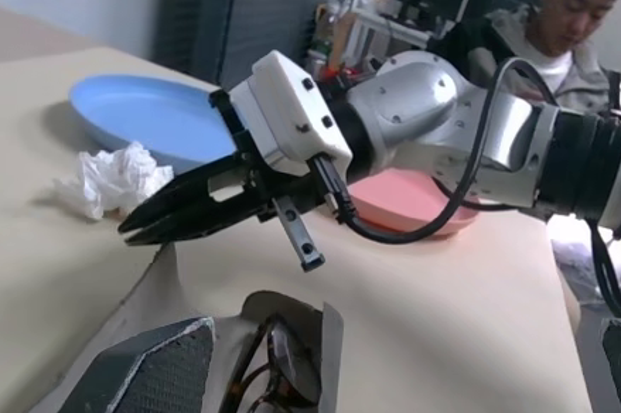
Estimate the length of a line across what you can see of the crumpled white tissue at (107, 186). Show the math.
Physical span ~ 6.5 cm
Edge pixels: (83, 215), (141, 146)
Apparent span = sqrt((141 - 83)**2 + (215 - 146)**2) = 90 px
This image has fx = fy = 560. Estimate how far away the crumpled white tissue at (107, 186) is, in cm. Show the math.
Depth = focal length * physical span / apparent span = 560 * 6.5 / 90 = 40.4 cm
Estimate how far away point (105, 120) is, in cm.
50.7
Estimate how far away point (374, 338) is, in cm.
36.1
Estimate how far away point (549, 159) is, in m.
0.319
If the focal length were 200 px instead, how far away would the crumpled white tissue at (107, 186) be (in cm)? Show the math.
Depth = focal length * physical span / apparent span = 200 * 6.5 / 90 = 14.4 cm
